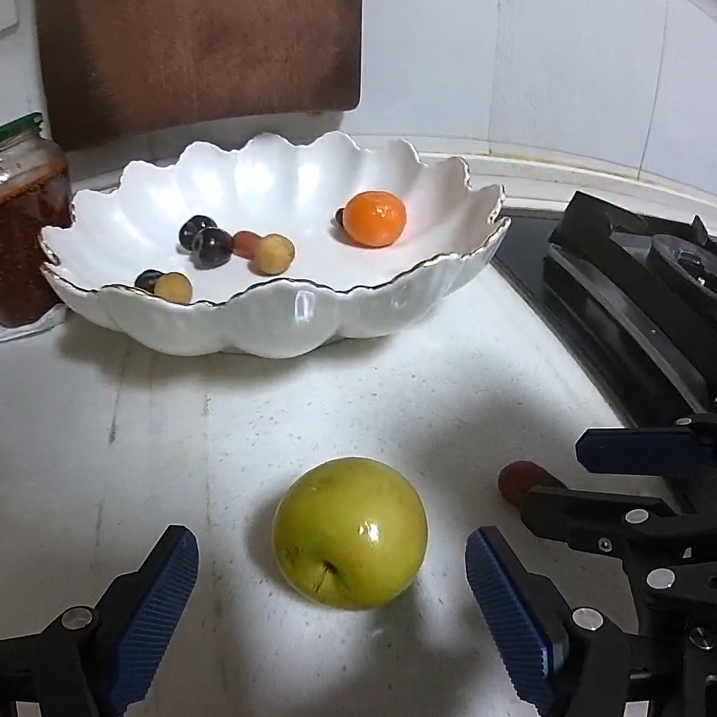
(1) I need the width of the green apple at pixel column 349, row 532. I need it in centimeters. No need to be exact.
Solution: I'd put it at 5 centimeters.
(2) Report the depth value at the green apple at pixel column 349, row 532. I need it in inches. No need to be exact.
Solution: Somewhere near 5 inches.
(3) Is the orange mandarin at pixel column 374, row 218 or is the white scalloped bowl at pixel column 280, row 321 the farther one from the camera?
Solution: The orange mandarin, by depth.
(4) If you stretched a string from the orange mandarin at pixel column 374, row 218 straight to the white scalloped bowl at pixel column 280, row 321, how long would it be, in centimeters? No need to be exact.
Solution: About 16 centimeters.
